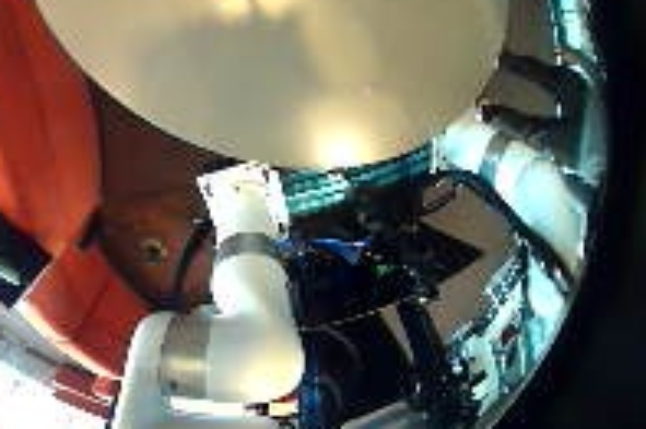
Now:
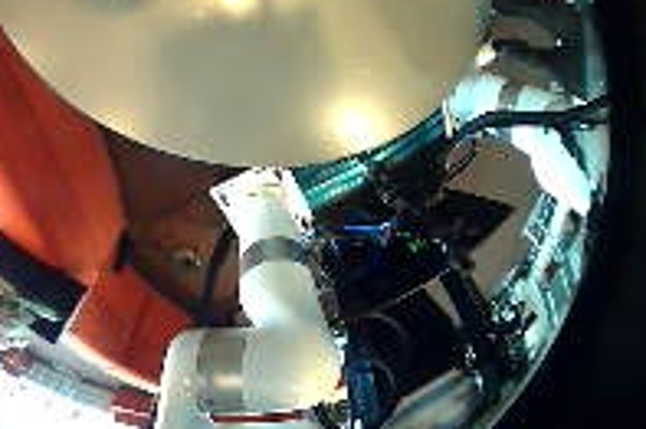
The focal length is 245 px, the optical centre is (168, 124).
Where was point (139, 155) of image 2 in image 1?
[128, 134]
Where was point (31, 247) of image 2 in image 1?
[4, 207]
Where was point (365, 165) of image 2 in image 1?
[349, 182]
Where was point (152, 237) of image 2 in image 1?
[123, 219]
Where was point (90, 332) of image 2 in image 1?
[46, 303]
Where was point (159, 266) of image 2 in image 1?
[124, 250]
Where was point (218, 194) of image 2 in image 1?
[203, 183]
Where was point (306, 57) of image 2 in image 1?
[315, 67]
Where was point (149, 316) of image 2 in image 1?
[106, 297]
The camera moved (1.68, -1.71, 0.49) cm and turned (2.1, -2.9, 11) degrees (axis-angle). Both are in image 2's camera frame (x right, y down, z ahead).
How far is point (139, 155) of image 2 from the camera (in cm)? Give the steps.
Same point in image 1: (128, 134)
Lens distortion: small
With the camera's turn undone = (128, 134) rotated by (-2.1, 2.9, -11) degrees = (144, 149)
Disparity in y = 149 - 155 = -6 px, too small to triangulate
Depth by eye ≈ 113.2 cm
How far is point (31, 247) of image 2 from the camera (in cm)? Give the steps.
Same point in image 1: (4, 207)
Lens distortion: too large to triangulate
Depth by eye ≈ 68.7 cm
